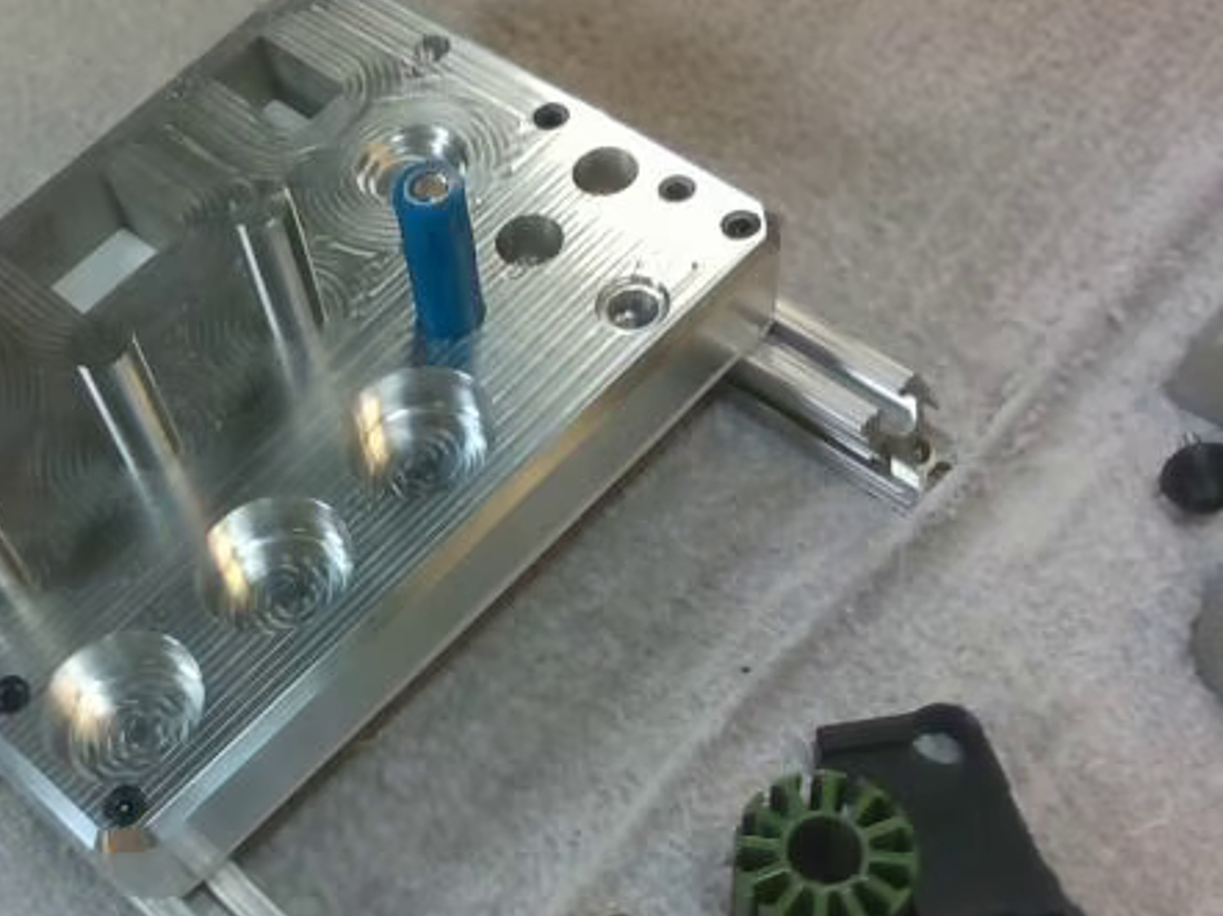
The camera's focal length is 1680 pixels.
Before I do anything, I need to know how wide the blue cylinder is. (Unit: centimeters) Round it. Number only. 2
Roughly how long would you say the blue cylinder is, in centimeters? Round it. Number only. 5
